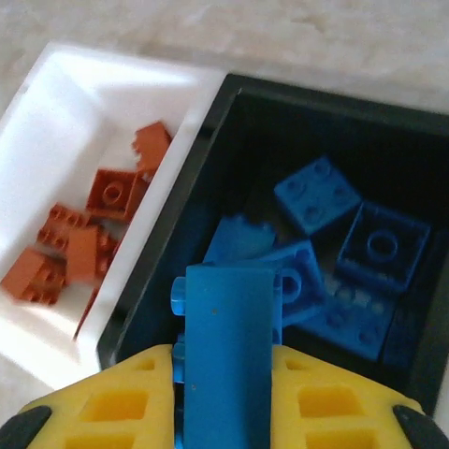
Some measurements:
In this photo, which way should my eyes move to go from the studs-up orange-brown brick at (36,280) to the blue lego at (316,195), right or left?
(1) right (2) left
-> (1)
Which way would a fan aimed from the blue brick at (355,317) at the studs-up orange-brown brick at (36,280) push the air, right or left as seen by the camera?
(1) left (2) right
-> (1)
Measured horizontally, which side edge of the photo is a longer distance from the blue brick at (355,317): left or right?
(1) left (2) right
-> (1)
